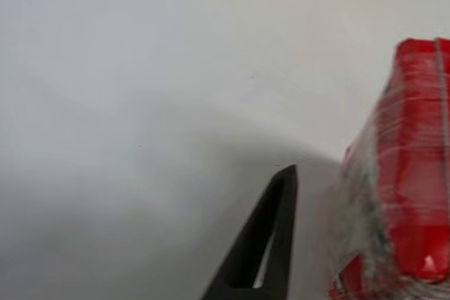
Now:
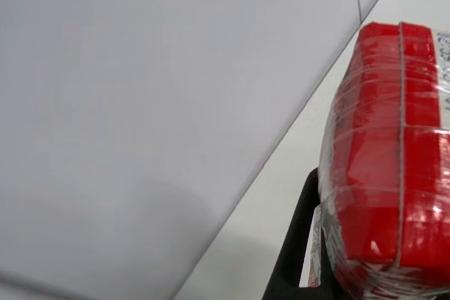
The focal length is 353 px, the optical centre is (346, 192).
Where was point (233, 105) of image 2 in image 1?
out of view
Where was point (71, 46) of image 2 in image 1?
out of view
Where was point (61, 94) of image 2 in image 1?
out of view
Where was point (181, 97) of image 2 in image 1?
out of view
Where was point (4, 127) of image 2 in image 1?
out of view
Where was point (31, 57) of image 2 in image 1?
out of view
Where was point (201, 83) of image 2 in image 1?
out of view
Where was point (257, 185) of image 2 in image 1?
out of view
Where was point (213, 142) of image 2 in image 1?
out of view
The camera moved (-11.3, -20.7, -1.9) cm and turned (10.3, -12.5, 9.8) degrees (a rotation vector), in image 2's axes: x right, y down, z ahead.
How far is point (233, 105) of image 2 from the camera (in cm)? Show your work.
In image 1: out of view, so can't triangulate
Depth by eye ≈ 29.3 cm
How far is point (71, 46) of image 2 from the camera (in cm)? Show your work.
In image 1: out of view, so can't triangulate
Depth by eye ≈ 17.4 cm
